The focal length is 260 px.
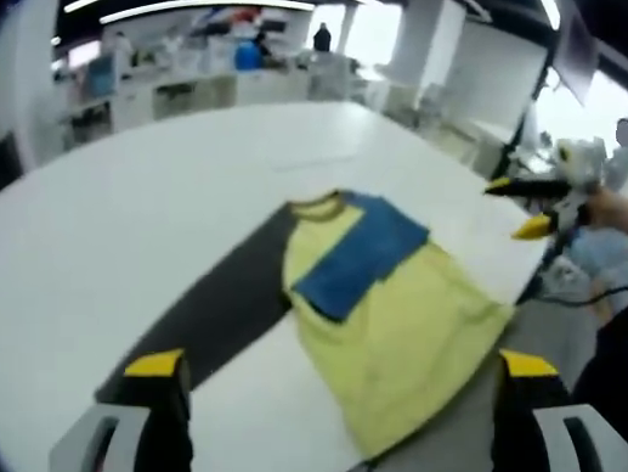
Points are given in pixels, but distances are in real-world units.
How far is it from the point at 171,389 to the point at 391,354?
0.976 ft

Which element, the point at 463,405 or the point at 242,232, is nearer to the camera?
the point at 463,405

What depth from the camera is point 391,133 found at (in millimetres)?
1001

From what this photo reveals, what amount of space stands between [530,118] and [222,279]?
4.159 ft

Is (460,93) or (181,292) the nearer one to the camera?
(181,292)

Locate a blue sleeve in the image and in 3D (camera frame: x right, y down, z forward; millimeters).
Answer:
(360,256), at (77, 33, 427)

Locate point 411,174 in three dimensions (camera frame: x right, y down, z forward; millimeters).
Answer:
(287, -187, 721)

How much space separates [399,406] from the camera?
0.821 feet

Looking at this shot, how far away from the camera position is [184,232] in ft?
1.399

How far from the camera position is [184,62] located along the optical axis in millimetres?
1666

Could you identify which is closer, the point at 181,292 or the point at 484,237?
the point at 181,292

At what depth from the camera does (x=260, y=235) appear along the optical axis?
443 mm

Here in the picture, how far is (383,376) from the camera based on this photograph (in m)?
0.279

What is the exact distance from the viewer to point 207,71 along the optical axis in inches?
74.71

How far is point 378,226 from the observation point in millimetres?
493

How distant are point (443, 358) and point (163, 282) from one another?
0.429 m

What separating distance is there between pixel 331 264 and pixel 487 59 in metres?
5.125

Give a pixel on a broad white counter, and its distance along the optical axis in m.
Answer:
(123, 220), 0.426 m

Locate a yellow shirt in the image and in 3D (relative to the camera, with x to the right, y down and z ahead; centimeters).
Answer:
(416, 330), at (14.5, 13.5, 33.4)

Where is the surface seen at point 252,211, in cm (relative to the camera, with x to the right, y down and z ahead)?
(-12.1, -4.9, 49.3)
